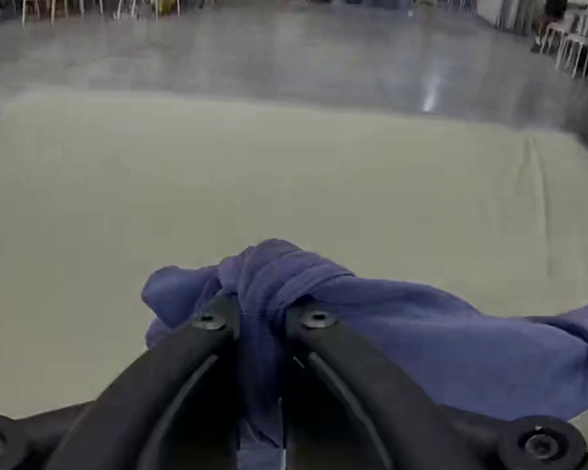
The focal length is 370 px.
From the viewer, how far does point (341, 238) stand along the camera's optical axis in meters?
0.65

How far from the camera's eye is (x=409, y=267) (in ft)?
2.00

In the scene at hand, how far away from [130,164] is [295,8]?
4.56m

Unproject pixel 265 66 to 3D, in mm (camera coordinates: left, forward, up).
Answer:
(195, 2507, 1219)

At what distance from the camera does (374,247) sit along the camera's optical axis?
2.102 ft

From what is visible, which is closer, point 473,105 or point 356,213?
point 356,213

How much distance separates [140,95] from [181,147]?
1.079 ft

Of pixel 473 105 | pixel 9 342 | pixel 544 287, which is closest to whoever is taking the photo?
pixel 9 342

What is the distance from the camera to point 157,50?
103.44 inches

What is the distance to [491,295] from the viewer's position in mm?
574

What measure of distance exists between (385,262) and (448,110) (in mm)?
2020

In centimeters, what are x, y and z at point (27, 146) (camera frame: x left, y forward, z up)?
(65.3, 74.2, 18.0)

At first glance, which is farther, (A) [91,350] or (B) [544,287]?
(B) [544,287]

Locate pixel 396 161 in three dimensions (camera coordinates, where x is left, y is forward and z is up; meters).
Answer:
(-0.240, 0.839, 0.163)

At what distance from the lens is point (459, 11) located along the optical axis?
5.52m

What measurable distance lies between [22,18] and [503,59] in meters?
6.11

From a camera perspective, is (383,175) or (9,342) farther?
(383,175)

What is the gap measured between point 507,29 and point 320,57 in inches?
175.25

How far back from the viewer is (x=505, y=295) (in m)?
0.57

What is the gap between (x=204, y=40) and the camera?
290.8cm

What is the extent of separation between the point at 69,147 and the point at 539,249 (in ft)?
3.44

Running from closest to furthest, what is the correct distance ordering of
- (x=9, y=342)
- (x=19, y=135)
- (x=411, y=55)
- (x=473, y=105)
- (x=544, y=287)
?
(x=9, y=342), (x=544, y=287), (x=19, y=135), (x=473, y=105), (x=411, y=55)

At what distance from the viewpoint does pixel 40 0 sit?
11.696 ft
